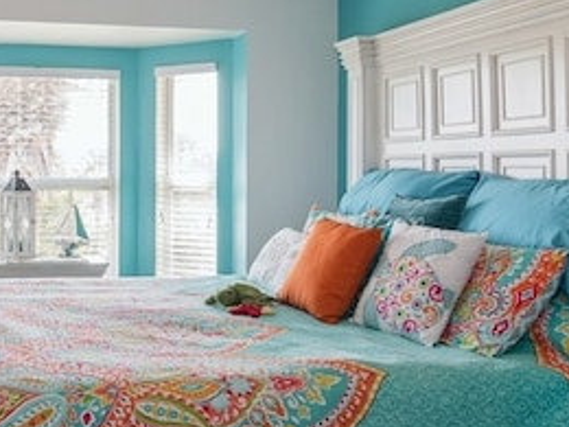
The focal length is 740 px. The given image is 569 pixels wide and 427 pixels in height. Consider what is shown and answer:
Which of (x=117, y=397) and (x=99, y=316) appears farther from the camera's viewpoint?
(x=99, y=316)

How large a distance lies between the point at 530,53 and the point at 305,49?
1807 millimetres

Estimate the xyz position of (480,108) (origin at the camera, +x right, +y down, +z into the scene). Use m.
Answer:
(0.80, -0.45, 3.36)

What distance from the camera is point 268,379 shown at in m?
2.02

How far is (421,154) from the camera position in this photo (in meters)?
3.75

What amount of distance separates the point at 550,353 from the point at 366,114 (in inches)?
78.1

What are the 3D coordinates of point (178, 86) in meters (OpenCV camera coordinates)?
(-0.72, -0.86, 4.96)

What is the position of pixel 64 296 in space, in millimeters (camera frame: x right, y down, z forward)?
(-890, 340, 2925)

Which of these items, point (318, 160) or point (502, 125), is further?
point (318, 160)

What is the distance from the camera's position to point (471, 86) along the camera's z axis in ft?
11.2

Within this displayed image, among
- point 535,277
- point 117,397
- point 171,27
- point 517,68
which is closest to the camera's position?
point 117,397

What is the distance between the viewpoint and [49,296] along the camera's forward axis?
9.54 ft

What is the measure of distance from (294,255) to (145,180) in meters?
2.08

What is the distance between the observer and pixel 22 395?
1756 mm

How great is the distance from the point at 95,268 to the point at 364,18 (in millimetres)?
2193

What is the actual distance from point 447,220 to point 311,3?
2.14 metres

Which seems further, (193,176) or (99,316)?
(193,176)

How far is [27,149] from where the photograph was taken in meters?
4.79

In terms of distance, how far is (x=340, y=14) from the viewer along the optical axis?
4.70 m

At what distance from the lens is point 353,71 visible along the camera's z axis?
417 centimetres

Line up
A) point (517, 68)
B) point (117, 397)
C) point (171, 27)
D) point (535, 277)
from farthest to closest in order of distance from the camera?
point (171, 27) > point (517, 68) > point (535, 277) > point (117, 397)

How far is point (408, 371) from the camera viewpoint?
217cm

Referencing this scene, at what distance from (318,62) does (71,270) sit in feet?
6.54
